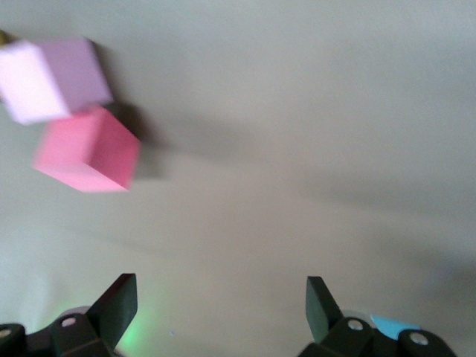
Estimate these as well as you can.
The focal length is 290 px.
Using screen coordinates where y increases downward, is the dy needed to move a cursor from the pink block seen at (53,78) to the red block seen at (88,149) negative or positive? positive
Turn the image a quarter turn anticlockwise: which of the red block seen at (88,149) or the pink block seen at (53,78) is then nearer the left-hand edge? the pink block
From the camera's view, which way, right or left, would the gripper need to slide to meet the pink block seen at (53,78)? left
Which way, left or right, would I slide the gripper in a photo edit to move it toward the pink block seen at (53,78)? left
